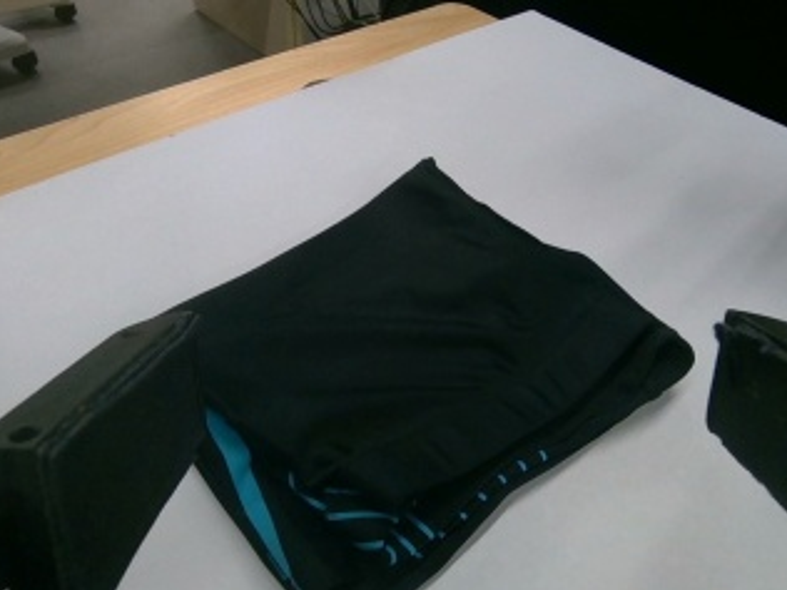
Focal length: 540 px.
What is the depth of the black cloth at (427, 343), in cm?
24.1
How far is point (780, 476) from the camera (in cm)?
6.6
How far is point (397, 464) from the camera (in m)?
0.189
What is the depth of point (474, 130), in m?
0.398
